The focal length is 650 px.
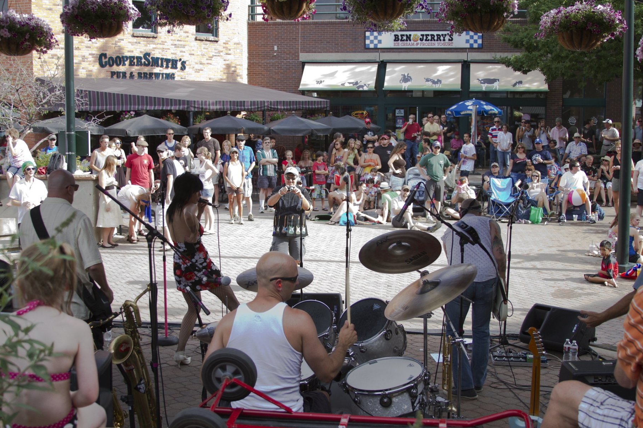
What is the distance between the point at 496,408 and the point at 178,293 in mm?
4924

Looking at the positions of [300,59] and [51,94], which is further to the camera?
[300,59]

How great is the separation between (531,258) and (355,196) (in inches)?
201

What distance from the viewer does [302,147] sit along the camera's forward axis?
75.6 ft

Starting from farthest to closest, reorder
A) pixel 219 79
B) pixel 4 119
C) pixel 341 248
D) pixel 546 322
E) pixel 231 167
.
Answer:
pixel 219 79
pixel 4 119
pixel 231 167
pixel 341 248
pixel 546 322

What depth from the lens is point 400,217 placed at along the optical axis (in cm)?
482

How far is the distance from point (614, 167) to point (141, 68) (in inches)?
619

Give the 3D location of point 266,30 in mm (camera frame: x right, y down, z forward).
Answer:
(-2185, -7282, 25940)

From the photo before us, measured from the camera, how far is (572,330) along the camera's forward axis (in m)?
6.58

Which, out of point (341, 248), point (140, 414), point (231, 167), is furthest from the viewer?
point (231, 167)

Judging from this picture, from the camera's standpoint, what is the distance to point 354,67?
2548cm

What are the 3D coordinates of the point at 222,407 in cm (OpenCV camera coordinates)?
(-50, 97, 326)

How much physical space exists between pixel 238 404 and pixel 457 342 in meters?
1.85

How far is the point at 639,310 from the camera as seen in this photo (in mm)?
2567

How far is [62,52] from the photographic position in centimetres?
2108

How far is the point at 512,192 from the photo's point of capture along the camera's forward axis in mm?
15586

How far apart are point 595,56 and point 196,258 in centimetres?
1681

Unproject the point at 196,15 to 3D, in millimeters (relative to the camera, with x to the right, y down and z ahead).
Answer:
(-1313, -2079, 6864)

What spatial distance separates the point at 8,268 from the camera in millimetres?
2003

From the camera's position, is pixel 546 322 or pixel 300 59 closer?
pixel 546 322

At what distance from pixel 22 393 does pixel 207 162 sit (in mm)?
12066

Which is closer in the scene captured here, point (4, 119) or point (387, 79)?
point (4, 119)

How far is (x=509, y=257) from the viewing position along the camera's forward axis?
276 inches
